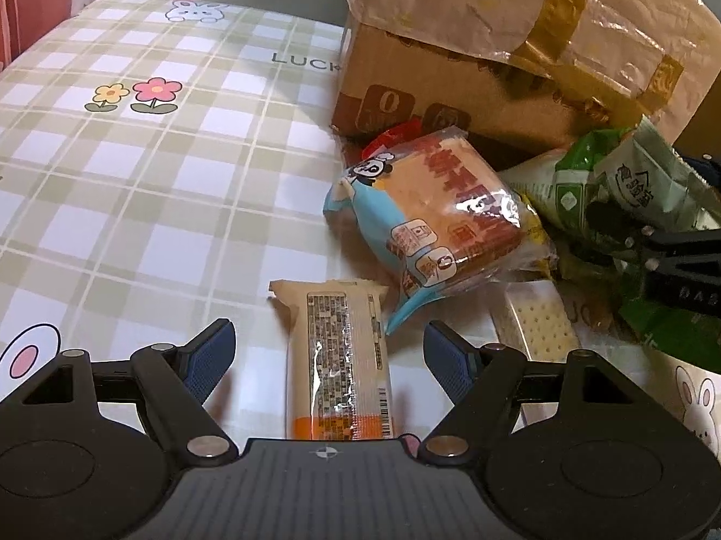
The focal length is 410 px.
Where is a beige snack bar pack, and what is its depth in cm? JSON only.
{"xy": [335, 342], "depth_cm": 16.5}
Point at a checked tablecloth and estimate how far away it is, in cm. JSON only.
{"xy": [118, 190], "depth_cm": 22.4}
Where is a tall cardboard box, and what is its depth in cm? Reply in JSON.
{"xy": [498, 28], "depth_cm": 21.7}
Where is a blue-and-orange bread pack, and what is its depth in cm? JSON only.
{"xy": [433, 218], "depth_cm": 19.3}
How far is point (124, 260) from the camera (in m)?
0.197
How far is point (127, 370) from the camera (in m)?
0.087
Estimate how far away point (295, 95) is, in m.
0.328
